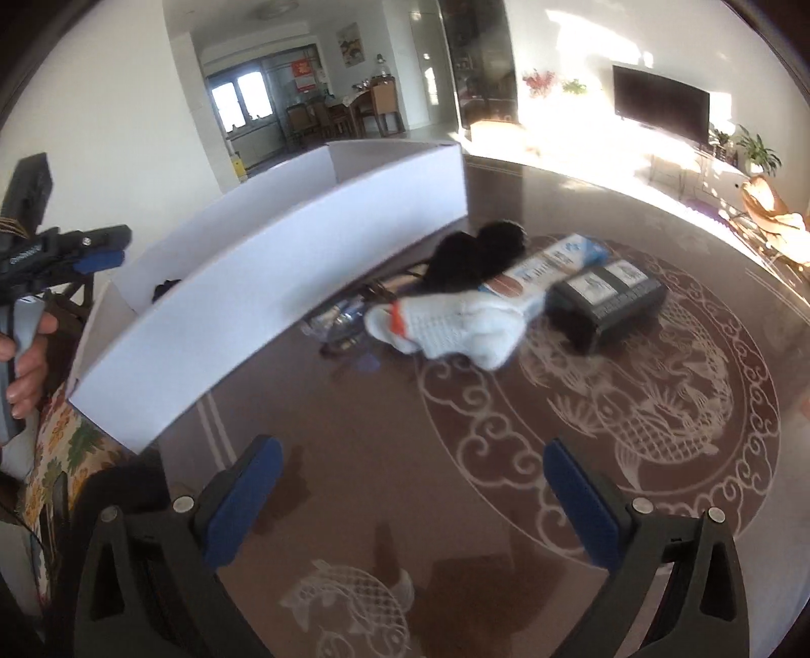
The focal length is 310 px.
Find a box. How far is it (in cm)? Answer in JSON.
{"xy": [322, 218], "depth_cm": 25.4}
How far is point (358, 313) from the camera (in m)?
0.252
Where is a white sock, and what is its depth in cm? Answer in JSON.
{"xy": [479, 325], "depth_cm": 19.4}
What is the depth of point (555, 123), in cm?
202.3
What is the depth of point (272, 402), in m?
0.230
